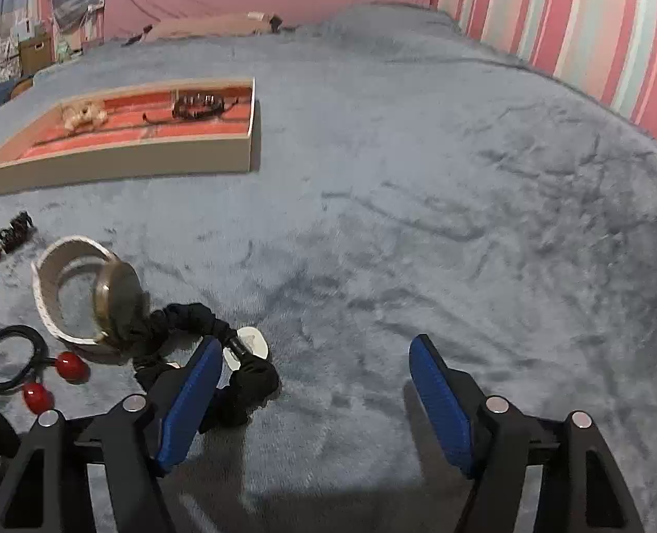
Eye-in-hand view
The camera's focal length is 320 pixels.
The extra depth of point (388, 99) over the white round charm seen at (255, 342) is 30.7cm.
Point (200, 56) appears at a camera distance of 69.2cm.
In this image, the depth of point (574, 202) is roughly 26.0cm.
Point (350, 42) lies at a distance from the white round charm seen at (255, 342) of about 124.1cm.
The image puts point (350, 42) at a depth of 100.4cm.
